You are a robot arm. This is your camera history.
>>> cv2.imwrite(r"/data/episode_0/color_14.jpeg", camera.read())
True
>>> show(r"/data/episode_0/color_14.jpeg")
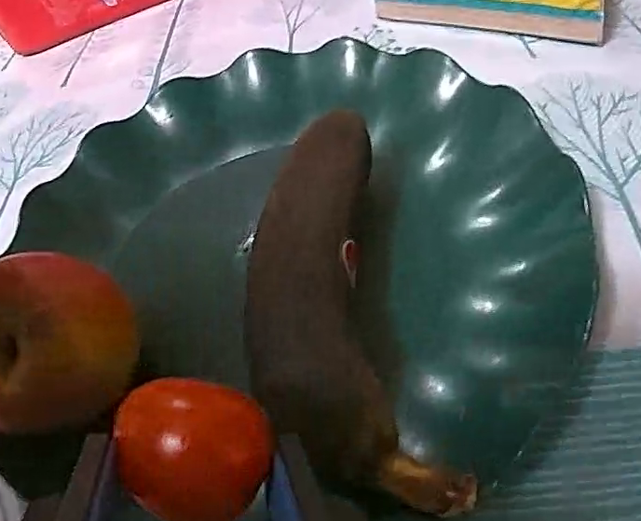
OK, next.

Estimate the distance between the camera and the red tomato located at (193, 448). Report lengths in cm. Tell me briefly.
Maybe 10.2 cm.
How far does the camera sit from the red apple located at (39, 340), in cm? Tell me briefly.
15.3 cm from the camera.
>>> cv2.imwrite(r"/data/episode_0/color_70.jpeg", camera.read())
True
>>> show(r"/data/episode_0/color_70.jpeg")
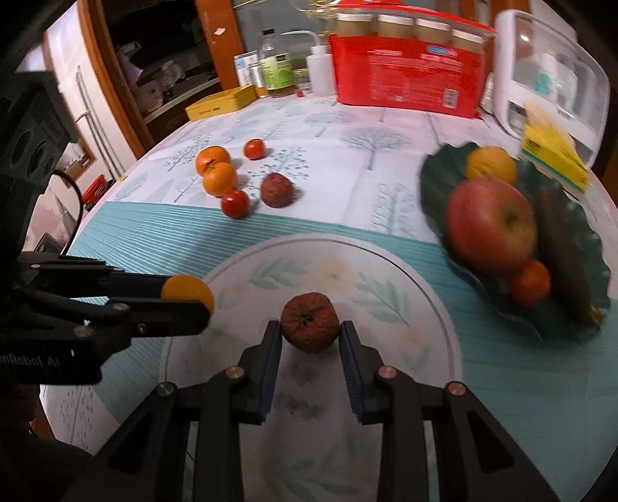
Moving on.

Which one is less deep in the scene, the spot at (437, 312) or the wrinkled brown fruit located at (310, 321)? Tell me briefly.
Going with the wrinkled brown fruit located at (310, 321).
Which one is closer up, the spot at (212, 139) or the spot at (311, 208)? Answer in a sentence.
The closer one is the spot at (311, 208).
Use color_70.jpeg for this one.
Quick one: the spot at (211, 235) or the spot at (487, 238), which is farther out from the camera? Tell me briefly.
Looks like the spot at (211, 235).
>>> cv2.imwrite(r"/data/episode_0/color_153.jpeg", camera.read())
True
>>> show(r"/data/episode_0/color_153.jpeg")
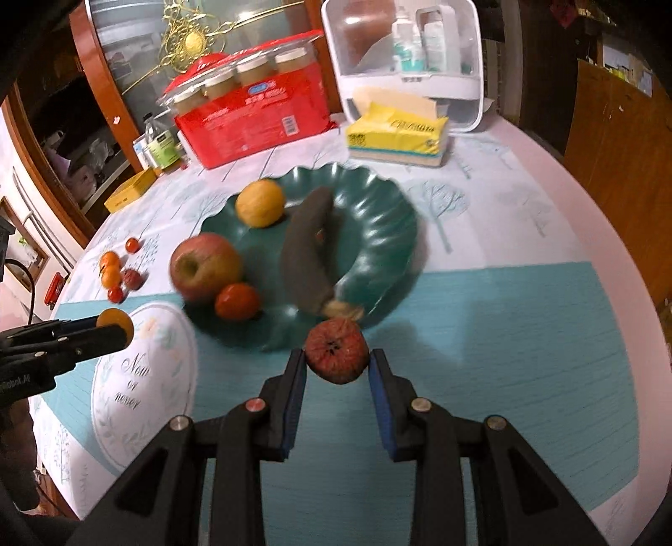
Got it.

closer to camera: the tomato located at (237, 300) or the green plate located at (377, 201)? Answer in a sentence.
The tomato is closer.
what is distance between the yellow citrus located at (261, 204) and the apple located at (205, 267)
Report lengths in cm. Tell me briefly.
Just about 9.9 cm.
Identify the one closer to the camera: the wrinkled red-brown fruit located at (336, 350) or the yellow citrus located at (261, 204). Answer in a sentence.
I'd say the wrinkled red-brown fruit.
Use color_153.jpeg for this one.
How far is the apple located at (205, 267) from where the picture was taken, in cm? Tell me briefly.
Close to 18.7 cm.
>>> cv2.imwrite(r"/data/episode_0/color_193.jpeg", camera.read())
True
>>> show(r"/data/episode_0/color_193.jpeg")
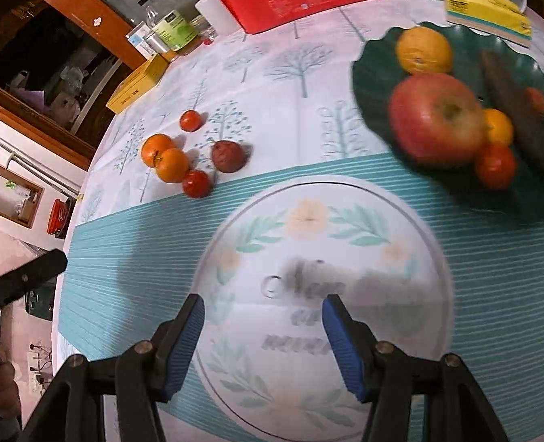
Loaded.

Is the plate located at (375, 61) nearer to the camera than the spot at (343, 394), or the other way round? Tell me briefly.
Should be the spot at (343, 394).
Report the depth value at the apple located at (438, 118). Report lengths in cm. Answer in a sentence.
The camera is 10.4 cm from the apple located at (438, 118).
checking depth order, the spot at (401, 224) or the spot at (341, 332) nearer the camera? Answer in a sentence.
It looks like the spot at (341, 332) is nearer.
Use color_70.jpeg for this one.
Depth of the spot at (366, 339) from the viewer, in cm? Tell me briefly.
Close to 13.6 cm.
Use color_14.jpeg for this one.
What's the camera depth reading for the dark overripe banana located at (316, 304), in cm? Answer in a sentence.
That's 16.9 cm.
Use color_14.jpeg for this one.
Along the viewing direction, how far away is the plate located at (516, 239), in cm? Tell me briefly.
Approximately 19.0 cm.
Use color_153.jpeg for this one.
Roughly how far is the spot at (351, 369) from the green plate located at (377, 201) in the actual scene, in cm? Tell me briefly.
Somewhere around 19.1 cm.
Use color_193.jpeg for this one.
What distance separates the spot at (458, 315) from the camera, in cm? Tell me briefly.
11.2 cm.
